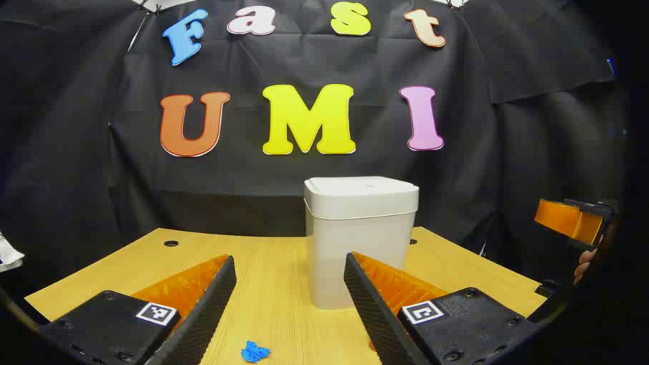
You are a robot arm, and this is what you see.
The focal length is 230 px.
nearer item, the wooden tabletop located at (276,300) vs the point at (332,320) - the point at (332,320)
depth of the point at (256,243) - 69.4 centimeters
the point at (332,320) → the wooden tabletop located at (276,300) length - 12.4 centimeters
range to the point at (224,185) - 74.6 centimeters
